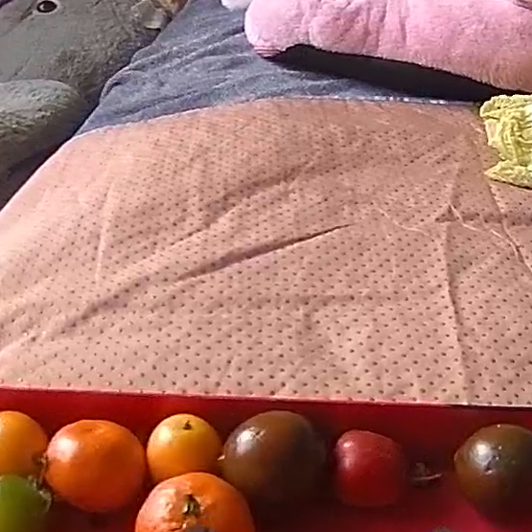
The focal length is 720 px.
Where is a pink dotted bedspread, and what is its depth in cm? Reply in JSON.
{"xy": [358, 262], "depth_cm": 40.3}
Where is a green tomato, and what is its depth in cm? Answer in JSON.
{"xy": [5, 518], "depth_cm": 22.8}
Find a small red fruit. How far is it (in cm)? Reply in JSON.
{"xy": [369, 468], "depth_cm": 26.1}
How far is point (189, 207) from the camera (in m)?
0.428
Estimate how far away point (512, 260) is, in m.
0.416
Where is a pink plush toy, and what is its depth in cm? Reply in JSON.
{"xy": [434, 3], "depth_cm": 55.4}
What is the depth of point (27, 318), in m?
0.346
